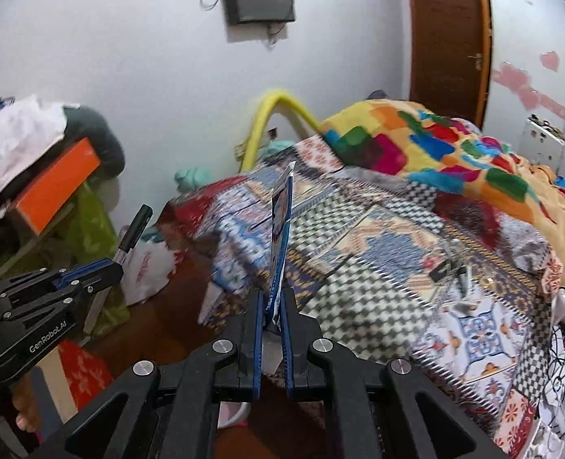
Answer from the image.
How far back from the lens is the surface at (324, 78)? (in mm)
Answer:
Roughly 1536 millimeters.
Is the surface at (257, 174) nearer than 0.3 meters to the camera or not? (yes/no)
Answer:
No.
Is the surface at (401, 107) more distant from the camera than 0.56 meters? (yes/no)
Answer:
Yes.
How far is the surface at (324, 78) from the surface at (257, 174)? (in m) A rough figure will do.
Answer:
~1.35 meters
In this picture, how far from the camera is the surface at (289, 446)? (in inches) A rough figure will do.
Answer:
21 inches.
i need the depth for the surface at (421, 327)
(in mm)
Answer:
The depth is 337 millimeters.
